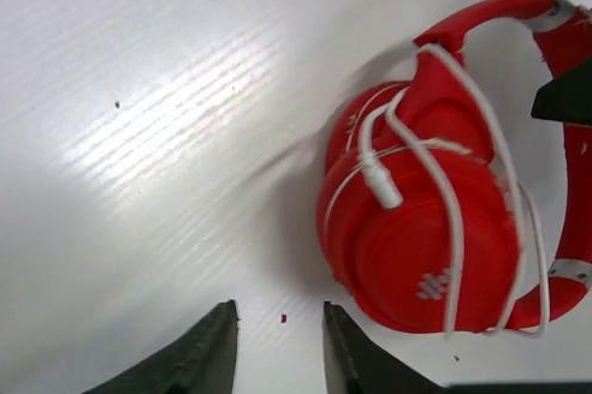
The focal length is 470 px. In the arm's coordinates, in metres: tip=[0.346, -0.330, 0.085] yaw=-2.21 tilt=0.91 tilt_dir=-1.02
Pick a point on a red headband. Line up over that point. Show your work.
Red headband: pixel (567, 35)
Where the gripper would land: (214, 289)
Error right in the picture ≈ 0.156 m
Error up in the picture ≈ 0.119 m
Picture right, in the arm's axes = (cos(yaw), sin(yaw)) = (cos(-2.21), sin(-2.21)) = (-0.597, -0.803)
Picture up, in the arm's axes = (-sin(yaw), cos(yaw)) = (0.803, -0.597)
Move = error right * picture right + error up * picture up = 0.156 * (-0.597, -0.803) + 0.119 * (0.803, -0.597) = (0.002, -0.196) m
New position = tip + move = (0.346, -0.330) + (0.002, -0.196) = (0.348, -0.526) m
Length of the move = sqrt(0.002^2 + (-0.196)^2) = 0.196 m
Lined up before moving (within 0.02 m)? 0.196 >= 0.02, so no
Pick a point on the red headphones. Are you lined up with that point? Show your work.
Red headphones: pixel (422, 239)
Where the gripper would land: (214, 289)
Error right in the picture ≈ 0.060 m
Error up in the picture ≈ 0.023 m
Picture right, in the arm's axes = (cos(yaw), sin(yaw)) = (cos(-2.21), sin(-2.21)) = (-0.597, -0.803)
Picture up, in the arm's axes = (-sin(yaw), cos(yaw)) = (0.803, -0.597)
Move = error right * picture right + error up * picture up = 0.060 * (-0.597, -0.803) + 0.023 * (0.803, -0.597) = (-0.017, -0.062) m
New position = tip + move = (0.346, -0.330) + (-0.017, -0.062) = (0.329, -0.392) m
Length of the move = sqrt((-0.017)^2 + (-0.062)^2) = 0.064 m
Lined up (within 0.02 m)? 0.064 >= 0.02, so no
